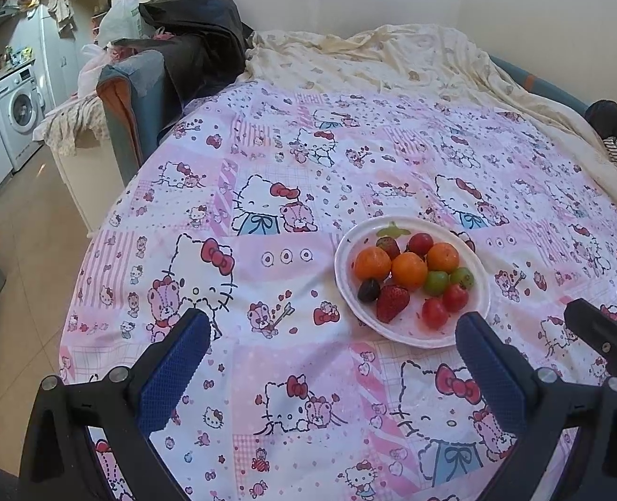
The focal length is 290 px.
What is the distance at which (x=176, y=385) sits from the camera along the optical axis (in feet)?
0.269

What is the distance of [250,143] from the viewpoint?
19.19 inches

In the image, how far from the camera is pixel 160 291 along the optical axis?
28.4 centimetres

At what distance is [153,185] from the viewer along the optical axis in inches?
14.05

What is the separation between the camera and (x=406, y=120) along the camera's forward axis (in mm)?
640

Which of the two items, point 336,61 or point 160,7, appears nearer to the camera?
point 160,7

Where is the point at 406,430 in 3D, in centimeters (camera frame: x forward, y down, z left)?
(20.8, 15.9, -8.1)

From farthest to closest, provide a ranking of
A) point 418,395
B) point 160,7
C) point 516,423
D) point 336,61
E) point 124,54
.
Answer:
point 336,61, point 160,7, point 124,54, point 418,395, point 516,423

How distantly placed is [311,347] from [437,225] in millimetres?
248

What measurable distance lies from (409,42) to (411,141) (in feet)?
3.334

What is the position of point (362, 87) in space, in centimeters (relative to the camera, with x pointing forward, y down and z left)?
(85.1, -54.4, -17.2)

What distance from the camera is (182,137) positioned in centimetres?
41.7

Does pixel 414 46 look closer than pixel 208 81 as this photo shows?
No

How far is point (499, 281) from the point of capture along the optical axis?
1.098 ft

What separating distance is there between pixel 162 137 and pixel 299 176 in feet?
0.980

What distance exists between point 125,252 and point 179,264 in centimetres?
7.6

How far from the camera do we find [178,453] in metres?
0.181

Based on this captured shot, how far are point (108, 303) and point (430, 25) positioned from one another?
1.785 m

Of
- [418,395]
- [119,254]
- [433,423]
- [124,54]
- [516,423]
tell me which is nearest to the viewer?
[516,423]

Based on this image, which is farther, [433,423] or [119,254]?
[119,254]

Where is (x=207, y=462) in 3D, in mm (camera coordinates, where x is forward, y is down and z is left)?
(181, 174, 86)

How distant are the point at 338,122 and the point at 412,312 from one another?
18.04 inches

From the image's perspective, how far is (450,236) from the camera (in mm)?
370
